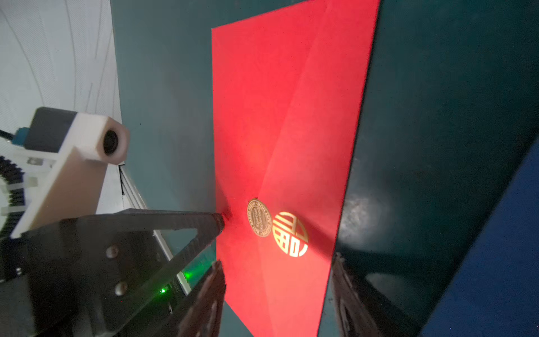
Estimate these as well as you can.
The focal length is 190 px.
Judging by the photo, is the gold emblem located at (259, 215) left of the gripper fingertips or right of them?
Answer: left
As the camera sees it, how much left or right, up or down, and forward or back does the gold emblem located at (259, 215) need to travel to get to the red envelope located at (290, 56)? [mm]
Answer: right 18 mm, up 81 mm and back 37 mm
